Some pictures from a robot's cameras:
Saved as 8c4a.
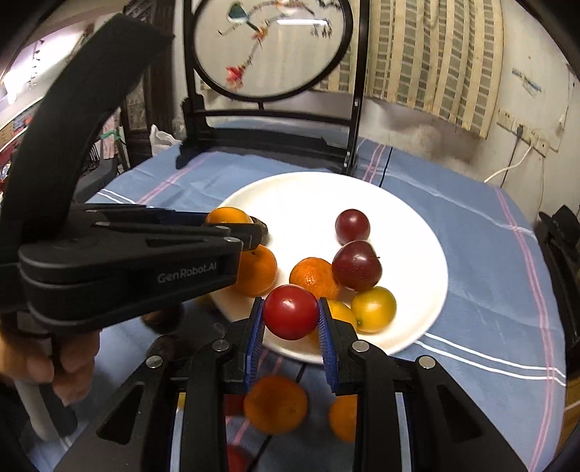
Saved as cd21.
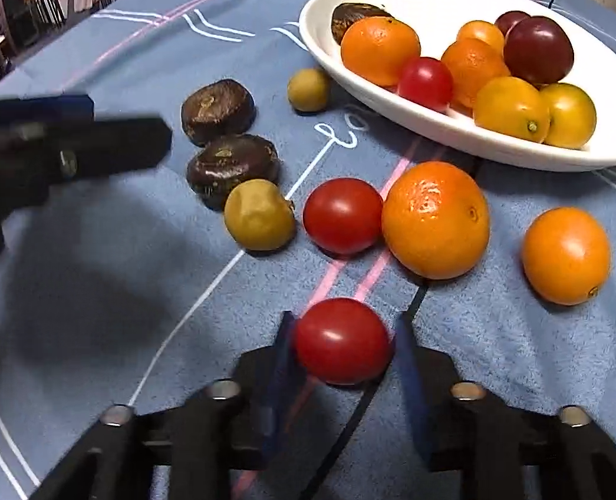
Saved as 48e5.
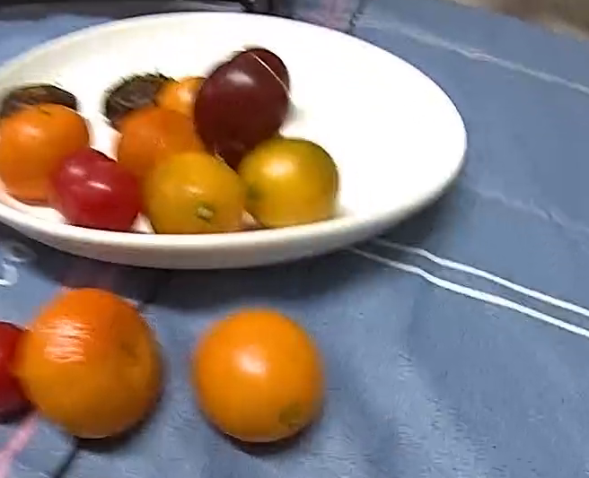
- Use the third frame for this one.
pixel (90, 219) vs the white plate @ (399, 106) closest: Pixel (90, 219).
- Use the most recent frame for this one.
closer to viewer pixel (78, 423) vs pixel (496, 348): Pixel (78, 423).
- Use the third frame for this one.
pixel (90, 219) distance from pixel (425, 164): 148 mm.
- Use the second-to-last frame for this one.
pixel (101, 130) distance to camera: 86 mm.
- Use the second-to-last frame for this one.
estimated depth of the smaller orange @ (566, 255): 105 mm.
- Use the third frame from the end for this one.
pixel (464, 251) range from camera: 250 mm.
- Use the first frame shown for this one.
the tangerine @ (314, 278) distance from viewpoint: 172 mm.
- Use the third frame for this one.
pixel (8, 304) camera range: 191 mm.
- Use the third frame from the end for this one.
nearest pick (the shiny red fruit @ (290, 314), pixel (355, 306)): The shiny red fruit @ (290, 314).
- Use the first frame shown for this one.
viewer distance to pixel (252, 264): 177 mm.
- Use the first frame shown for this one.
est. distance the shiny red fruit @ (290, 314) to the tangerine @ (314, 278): 73 mm.
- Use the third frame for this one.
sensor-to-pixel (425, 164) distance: 249 mm.
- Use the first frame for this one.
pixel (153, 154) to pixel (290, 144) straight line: 1070 mm.
